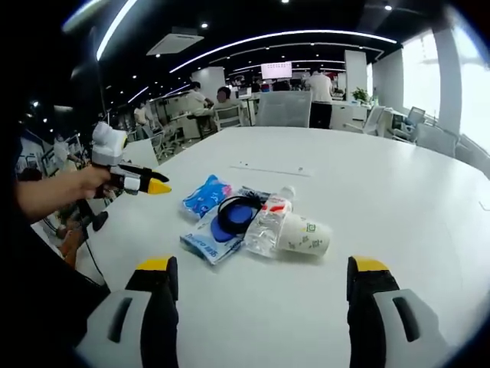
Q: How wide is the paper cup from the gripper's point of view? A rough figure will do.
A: 6 centimetres wide.
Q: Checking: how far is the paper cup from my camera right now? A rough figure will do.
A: The paper cup sits about 25 centimetres away.
